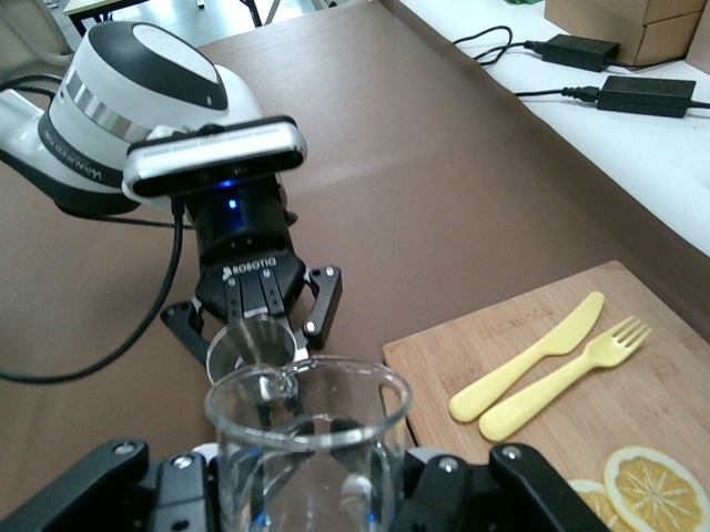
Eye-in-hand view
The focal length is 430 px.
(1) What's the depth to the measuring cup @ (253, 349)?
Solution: 9.4 inches
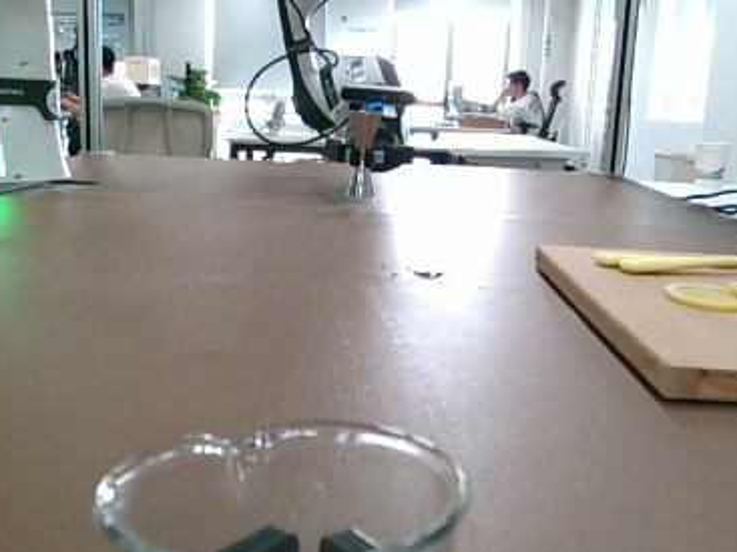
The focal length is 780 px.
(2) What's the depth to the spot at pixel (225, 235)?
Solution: 30.2 inches
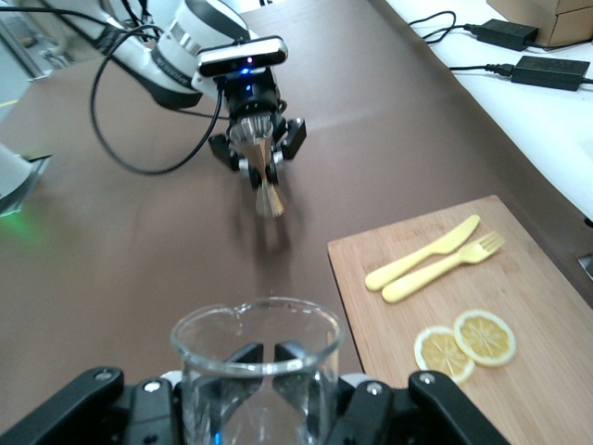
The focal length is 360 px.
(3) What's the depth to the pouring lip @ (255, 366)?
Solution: 4.2 inches
